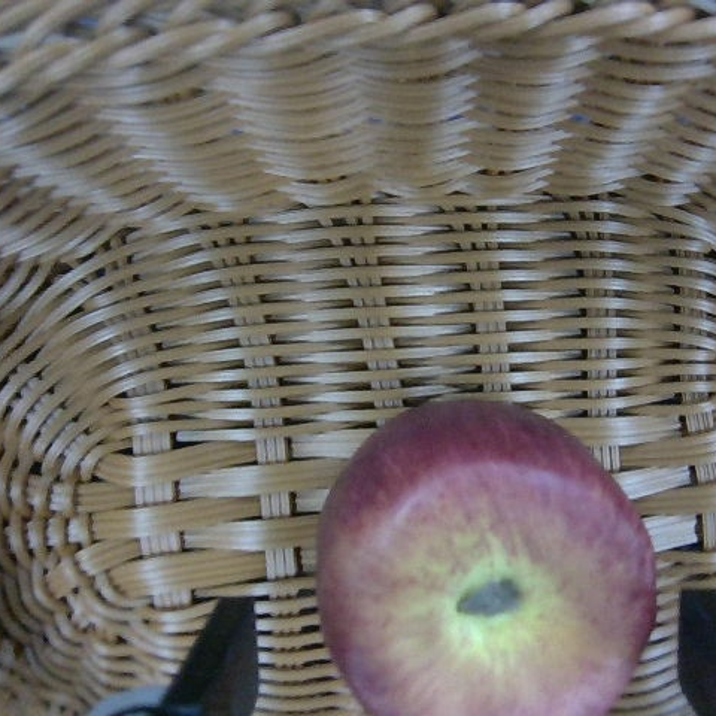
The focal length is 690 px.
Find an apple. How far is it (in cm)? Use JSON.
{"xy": [487, 588], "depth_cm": 12.9}
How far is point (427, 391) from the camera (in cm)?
19.1
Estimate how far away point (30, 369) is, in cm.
18.4
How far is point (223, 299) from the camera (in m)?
0.184
